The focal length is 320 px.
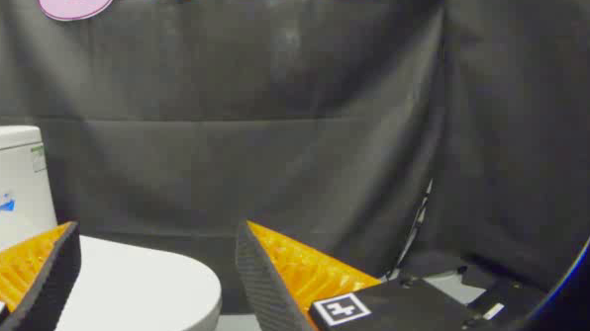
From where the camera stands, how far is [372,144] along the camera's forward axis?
3.313ft

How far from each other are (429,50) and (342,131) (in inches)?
17.63

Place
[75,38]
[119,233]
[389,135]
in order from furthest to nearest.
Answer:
[389,135] > [119,233] > [75,38]

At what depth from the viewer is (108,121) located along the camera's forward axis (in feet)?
2.466

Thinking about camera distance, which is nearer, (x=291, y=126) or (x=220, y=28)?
(x=220, y=28)

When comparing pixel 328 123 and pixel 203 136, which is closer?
pixel 203 136

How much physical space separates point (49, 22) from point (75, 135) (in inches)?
15.55

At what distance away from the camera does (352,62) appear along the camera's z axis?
903mm

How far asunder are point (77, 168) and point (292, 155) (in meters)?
0.617

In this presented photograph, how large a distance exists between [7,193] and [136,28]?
582mm

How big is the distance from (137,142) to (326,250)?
0.709m

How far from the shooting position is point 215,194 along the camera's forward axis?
900 millimetres

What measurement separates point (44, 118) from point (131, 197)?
367 mm

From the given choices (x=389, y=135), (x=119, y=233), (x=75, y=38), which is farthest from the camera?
(x=389, y=135)

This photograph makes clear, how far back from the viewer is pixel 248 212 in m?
0.946

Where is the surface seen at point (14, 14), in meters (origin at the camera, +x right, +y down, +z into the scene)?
(-0.772, -0.485, 0.562)

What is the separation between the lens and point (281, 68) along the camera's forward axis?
0.843 metres

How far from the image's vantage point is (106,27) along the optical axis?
2.195ft

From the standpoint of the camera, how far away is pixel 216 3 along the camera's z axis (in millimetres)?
728

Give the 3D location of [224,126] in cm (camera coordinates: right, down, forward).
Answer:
(-19.1, -11.9, 85.6)

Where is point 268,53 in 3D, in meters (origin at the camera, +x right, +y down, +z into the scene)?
(-0.058, -0.337, 0.818)

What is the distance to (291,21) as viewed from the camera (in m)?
0.805

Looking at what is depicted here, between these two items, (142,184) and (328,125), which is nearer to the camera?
(142,184)
